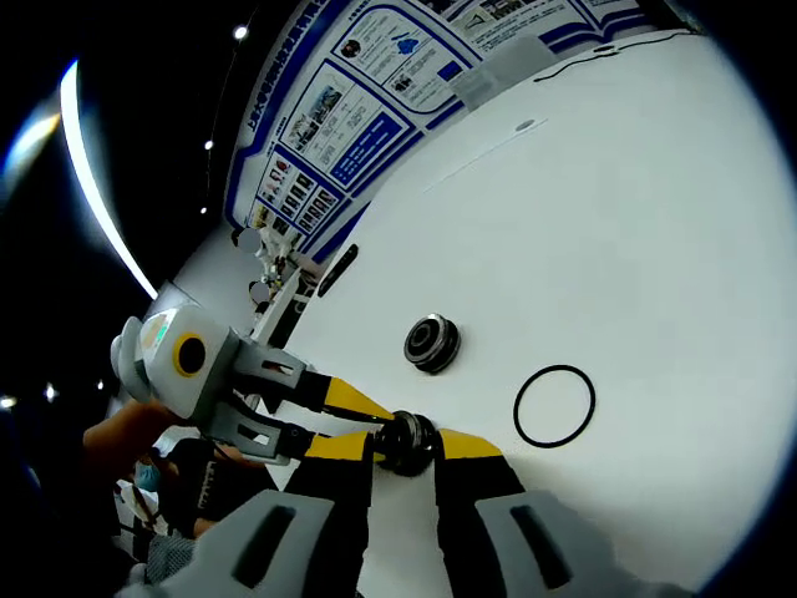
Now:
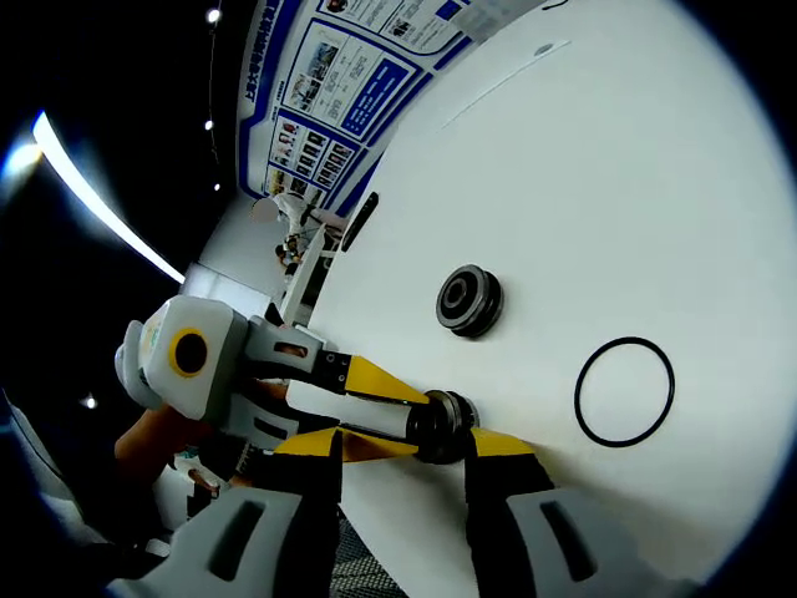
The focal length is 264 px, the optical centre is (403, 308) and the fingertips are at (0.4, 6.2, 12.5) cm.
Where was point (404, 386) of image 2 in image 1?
[375, 405]
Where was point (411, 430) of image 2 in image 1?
[379, 441]
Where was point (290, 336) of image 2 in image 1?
[277, 357]
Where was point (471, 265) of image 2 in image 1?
[435, 314]
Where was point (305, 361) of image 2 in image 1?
[290, 379]
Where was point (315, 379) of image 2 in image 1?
[296, 395]
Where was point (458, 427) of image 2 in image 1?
[418, 442]
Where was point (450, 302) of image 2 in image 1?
[415, 342]
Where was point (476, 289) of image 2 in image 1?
[438, 333]
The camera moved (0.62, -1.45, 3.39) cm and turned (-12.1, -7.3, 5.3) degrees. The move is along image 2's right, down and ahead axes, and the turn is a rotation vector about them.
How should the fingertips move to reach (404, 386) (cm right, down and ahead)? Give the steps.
In image 1: (375, 405)
Lens distortion: small
Corrected for the turn = (375, 405) rotated by (12.1, 7.3, -5.3) degrees = (415, 346)
Parallax in y = 346 − 386 = -40 px
Pixels from centre = 346 − 308 = 38 px
Depth = (focal length × move down − pixels from centre × move ahead) ÷ parallax = (264 × (-1.45) − 38 × 3.39) ÷ (-40) = (-382.8 − 128.82) ÷ (-40) = -511.62 ÷ (-40) = 12.8 cm
Right of the camera = (x − centre x) × depth ÷ focal length = (404 − 403) × 12.8 ÷ 264 = 0.0 cm
Down from the camera = (y − centre y) × depth ÷ focal length = (386 − 308) × 12.8 ÷ 264 = 3.8 cm
Offset = (right, down, depth) − fingertips = (0.0, 3.8, 12.8) − (0.4, 6.2, 12.5) = (-0.4, -2.4, 0.3) cm
Between the fingers? no
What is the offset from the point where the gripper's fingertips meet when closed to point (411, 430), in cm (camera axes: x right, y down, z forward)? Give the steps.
In image 1: (379, 441)
Lens distortion: too large to triangulate
Depth by eye ≈ 13.7 cm
Right of the camera ≈ 0.5 cm
Down from the camera ≈ 6.8 cm
Offset = (right, down, depth) − fingertips = (0.5, 6.8, 13.7) − (0.4, 6.2, 12.5) = (0.1, 0.6, 1.2) cm
Between the fingers? maybe
